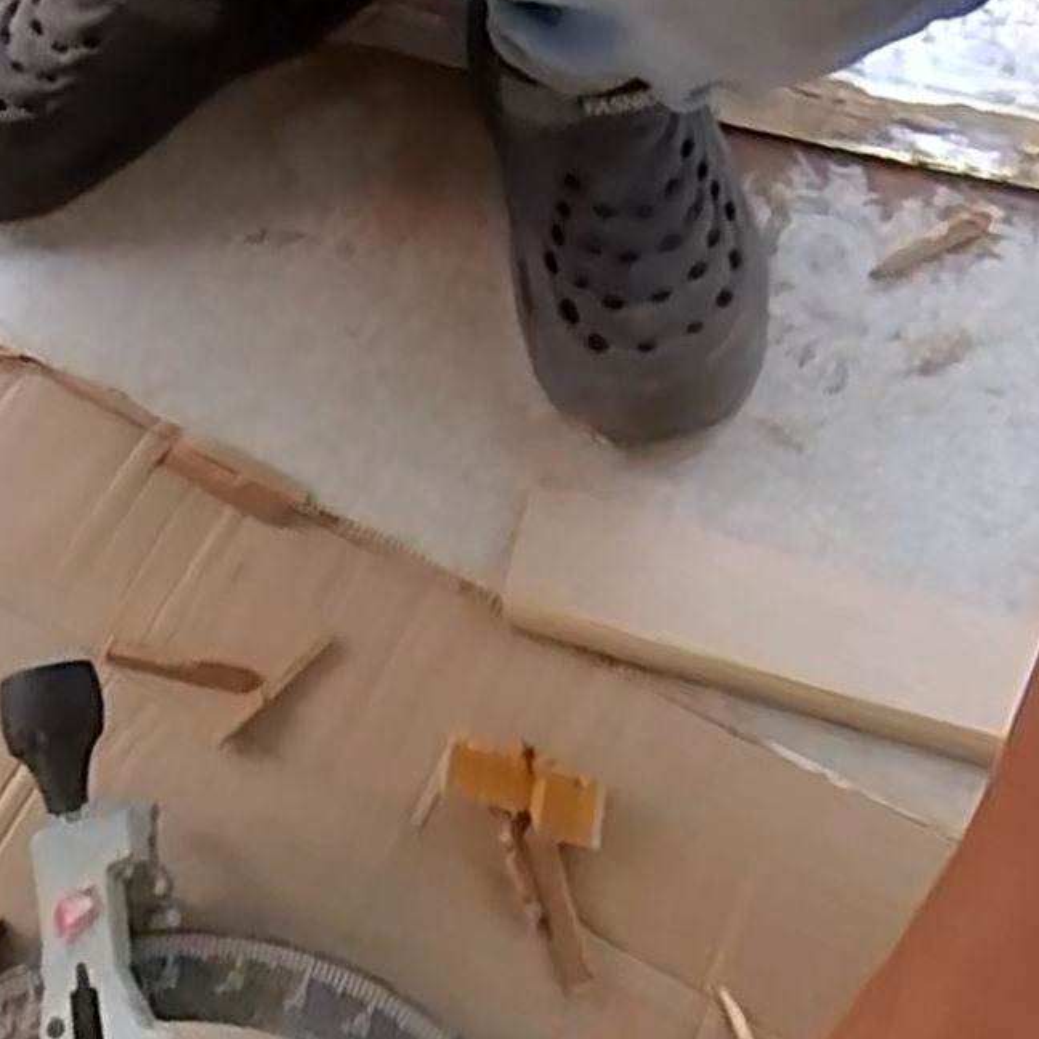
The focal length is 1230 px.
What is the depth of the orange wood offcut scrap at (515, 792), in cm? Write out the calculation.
Edges: (446, 752), (603, 819)
Physical size ≈ 7.4 cm
Size in the image = √((603 − 446)² + (819 − 752)²) = 171 px
Distance from the camera = focal length × physical size / size in the image = 1230 × 7.4 / 171 = 53.2 cm
